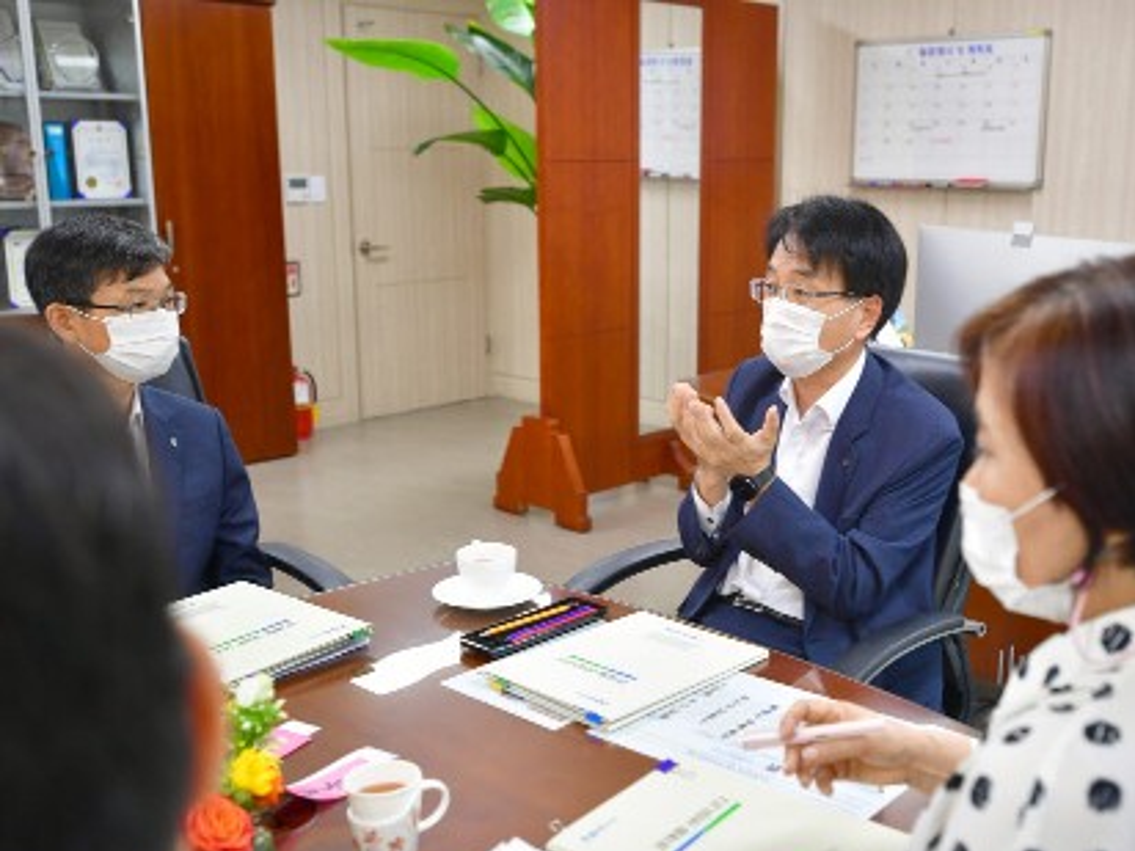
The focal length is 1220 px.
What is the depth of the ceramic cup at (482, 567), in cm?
188.3
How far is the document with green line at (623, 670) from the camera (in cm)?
160.4
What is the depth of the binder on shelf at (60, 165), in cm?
471.1
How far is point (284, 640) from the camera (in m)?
1.693
